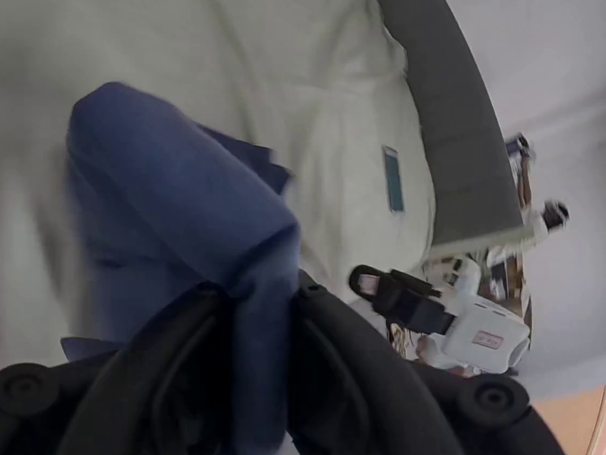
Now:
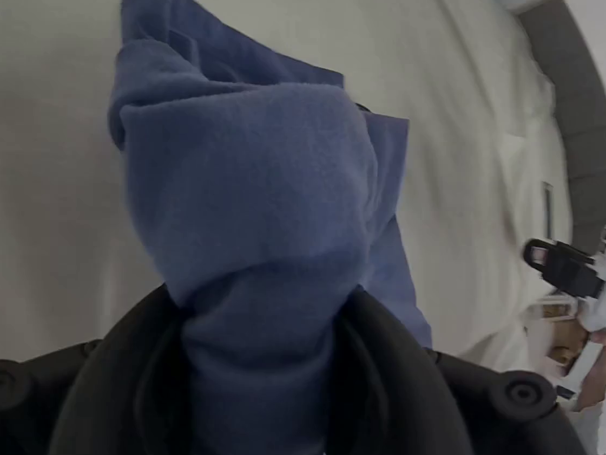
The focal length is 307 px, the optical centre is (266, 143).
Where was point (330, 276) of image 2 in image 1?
moved
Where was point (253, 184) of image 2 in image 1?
moved
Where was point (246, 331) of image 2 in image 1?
moved
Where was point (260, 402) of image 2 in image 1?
moved
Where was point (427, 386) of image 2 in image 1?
on the gripper
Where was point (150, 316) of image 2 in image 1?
on the gripper
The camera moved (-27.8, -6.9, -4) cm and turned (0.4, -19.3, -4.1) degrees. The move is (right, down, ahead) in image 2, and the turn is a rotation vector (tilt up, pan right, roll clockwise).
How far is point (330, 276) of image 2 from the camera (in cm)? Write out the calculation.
Match in image 1: it moved, so can't triangulate
Estimated depth: about 7.7 cm
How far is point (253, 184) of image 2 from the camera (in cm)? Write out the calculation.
Match in image 1: it moved, so can't triangulate
Estimated depth: about 7.5 cm
